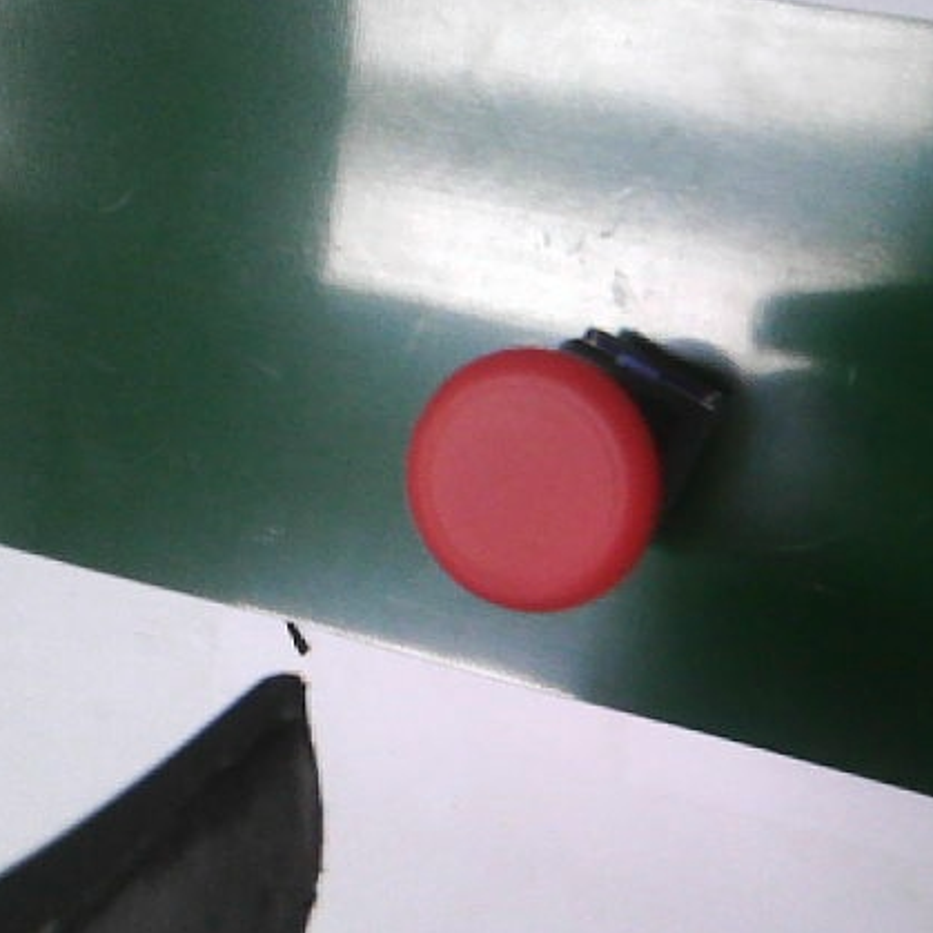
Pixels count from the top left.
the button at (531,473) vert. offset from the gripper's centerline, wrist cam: 1.0 centimetres up
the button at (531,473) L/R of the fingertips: Left
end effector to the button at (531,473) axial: 5.3 centimetres
